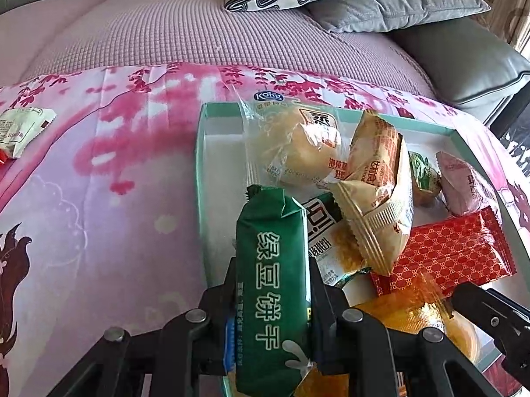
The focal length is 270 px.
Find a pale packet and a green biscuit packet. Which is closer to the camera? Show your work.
Pale packet: at (375, 193), depth ~ 11.4 cm
Green biscuit packet: at (272, 275), depth ~ 8.6 cm
Compare the depths: 8.6 < 11.4
Answer: green biscuit packet
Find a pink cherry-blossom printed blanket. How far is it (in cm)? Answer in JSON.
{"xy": [78, 240], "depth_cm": 13.5}
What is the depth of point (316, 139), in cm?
16.0
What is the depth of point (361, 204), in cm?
11.6
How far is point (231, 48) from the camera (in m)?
0.306
